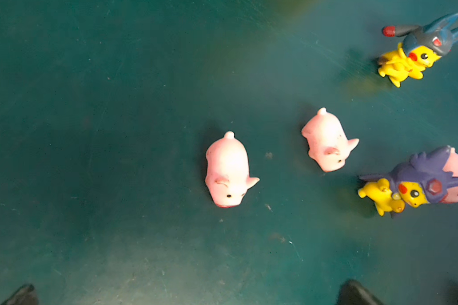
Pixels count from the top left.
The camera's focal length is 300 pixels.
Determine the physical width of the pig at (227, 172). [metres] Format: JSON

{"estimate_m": 0.032}

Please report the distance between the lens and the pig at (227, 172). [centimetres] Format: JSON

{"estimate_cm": 20.6}

